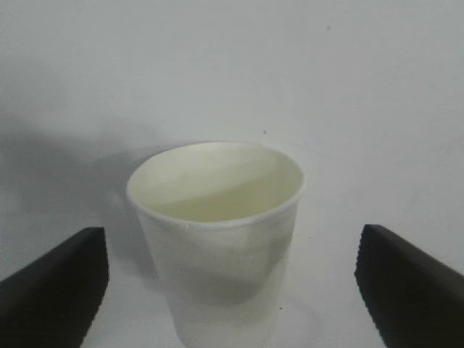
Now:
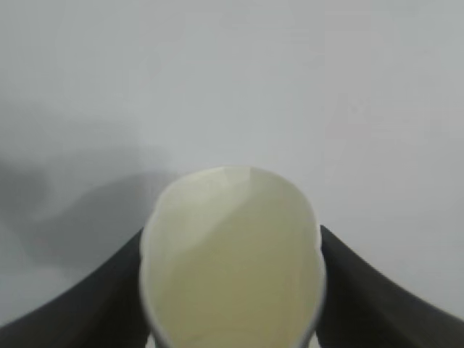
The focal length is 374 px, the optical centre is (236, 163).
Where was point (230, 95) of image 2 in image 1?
[183, 22]
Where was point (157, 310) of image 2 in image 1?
moved
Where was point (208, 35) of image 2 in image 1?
out of view
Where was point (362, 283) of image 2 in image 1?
on the gripper
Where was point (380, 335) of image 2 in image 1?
on the gripper
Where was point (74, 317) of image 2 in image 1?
on the gripper
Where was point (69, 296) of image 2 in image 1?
on the gripper
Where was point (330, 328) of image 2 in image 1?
on the gripper
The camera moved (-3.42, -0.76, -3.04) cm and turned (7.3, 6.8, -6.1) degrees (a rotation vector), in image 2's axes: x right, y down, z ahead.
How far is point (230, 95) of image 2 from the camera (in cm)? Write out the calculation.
In image 1: (183, 22)
Lens distortion: small
With the camera's turn undone = (183, 22) rotated by (-7.3, -6.8, 6.1) degrees = (153, 65)
Parallax in x = 153 - 230 = -77 px
Pixels from centre = 153 - 236 = -83 px
Depth = (focal length · move right - pixels from centre · move ahead) / parallax = (374 · (-3.42) - (-83) · (-3.04)) / (-77) = (-1279.08 - 252.32) / (-77) = -1531.4 / (-77) = 19.9 cm
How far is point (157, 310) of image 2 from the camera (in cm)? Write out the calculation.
In image 1: it moved, so can't triangulate
Depth by eye ≈ 11.5 cm
